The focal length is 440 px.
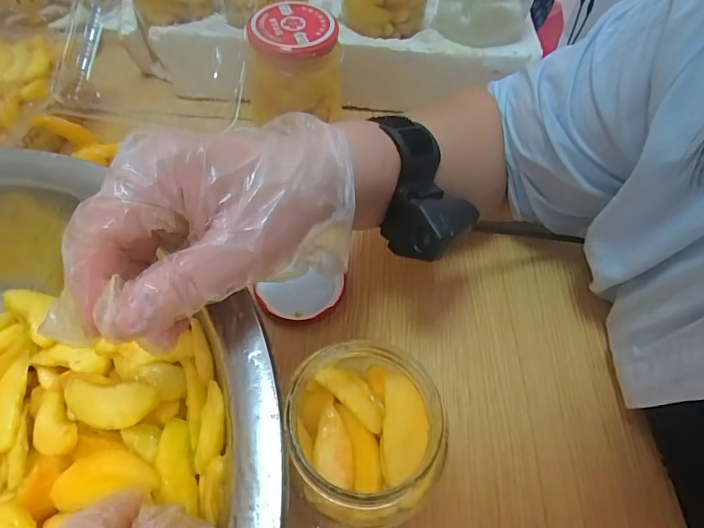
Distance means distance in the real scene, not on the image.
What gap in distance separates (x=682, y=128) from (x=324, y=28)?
249 mm

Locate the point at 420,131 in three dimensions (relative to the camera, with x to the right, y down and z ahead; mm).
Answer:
(42, -82, 274)

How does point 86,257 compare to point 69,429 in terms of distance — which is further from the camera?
point 69,429

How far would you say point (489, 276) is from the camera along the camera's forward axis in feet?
1.21

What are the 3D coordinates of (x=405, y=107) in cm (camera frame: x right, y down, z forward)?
(5.5, -16.6, 46.5)

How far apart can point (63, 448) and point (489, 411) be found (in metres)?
0.26

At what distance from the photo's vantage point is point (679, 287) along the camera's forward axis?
0.26 metres

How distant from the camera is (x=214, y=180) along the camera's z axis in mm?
174

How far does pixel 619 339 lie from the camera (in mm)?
308

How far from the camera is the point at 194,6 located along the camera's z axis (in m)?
0.41

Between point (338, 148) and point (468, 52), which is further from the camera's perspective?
point (468, 52)

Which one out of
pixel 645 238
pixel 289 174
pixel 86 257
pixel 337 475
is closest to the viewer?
pixel 86 257

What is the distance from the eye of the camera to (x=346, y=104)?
1.517 ft

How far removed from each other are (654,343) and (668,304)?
0.03 m

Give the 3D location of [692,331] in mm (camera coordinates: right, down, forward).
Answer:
(182, 36, 248)

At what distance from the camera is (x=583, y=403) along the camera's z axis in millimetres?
318

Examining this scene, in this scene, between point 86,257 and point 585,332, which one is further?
point 585,332

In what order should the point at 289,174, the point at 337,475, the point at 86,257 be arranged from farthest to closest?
the point at 337,475 → the point at 289,174 → the point at 86,257

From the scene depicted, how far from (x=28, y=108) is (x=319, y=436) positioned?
375 millimetres

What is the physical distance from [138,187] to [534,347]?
0.30 m

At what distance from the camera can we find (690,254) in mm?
247

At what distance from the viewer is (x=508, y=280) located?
37.0cm

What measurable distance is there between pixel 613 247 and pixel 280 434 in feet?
0.77
